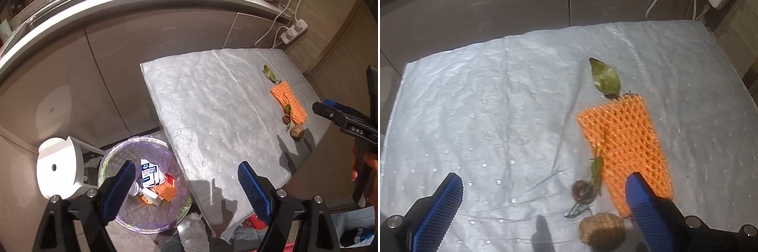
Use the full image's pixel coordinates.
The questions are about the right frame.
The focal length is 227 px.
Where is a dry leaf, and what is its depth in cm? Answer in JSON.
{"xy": [605, 77], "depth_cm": 27.9}
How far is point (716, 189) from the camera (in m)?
0.196
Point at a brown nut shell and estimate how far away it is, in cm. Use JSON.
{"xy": [602, 231], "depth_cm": 17.5}
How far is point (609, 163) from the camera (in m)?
0.220
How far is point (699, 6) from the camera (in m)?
0.388
